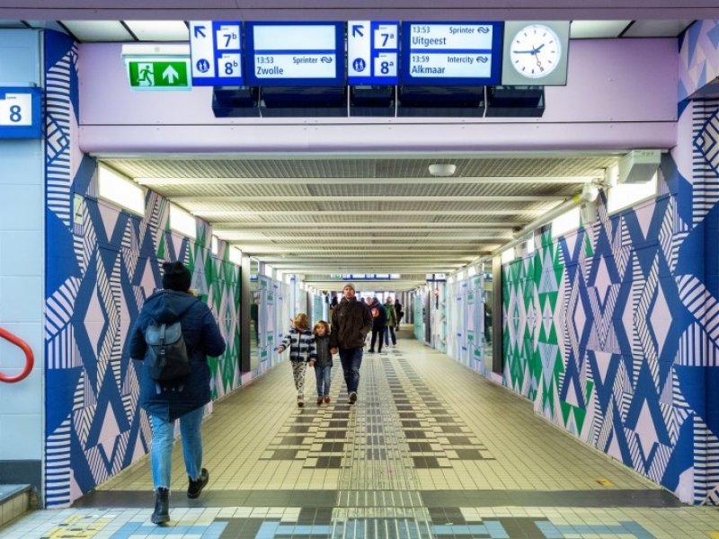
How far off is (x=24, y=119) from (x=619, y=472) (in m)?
5.31

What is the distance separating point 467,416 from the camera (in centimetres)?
895

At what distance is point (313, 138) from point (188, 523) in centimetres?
276

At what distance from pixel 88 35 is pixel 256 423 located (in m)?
4.90

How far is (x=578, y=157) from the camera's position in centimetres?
545

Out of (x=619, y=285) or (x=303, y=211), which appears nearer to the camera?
(x=619, y=285)

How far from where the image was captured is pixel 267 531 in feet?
13.9

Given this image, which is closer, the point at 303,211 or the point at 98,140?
the point at 98,140

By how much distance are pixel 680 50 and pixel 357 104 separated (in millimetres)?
2515

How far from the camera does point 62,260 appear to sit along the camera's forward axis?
4797mm

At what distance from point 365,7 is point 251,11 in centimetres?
49

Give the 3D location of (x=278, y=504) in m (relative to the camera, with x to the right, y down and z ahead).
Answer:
(-0.56, 1.63, 4.81)

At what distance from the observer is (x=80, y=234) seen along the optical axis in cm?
502

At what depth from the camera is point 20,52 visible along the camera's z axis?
4.77m

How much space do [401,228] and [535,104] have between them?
6468mm

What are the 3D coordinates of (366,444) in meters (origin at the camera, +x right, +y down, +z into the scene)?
(0.07, 1.75, 6.94)

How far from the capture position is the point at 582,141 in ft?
16.6

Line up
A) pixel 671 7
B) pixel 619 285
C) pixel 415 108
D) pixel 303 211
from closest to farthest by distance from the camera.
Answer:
pixel 671 7
pixel 415 108
pixel 619 285
pixel 303 211

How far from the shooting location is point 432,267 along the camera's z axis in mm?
19047

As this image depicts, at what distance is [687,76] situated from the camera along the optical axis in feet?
16.0

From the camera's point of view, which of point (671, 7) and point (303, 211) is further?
point (303, 211)

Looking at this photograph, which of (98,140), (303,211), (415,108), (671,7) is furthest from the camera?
(303,211)

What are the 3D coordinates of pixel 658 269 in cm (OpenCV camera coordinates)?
(225, 0, 521)
